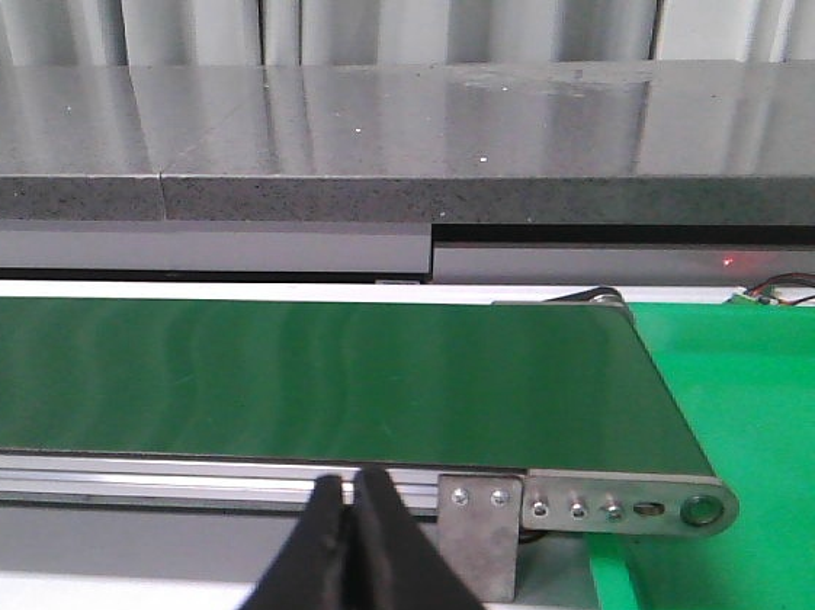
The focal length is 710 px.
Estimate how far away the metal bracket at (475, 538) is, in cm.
28.2
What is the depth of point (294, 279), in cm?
61.1
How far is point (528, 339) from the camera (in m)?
0.370
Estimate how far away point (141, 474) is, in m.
0.303
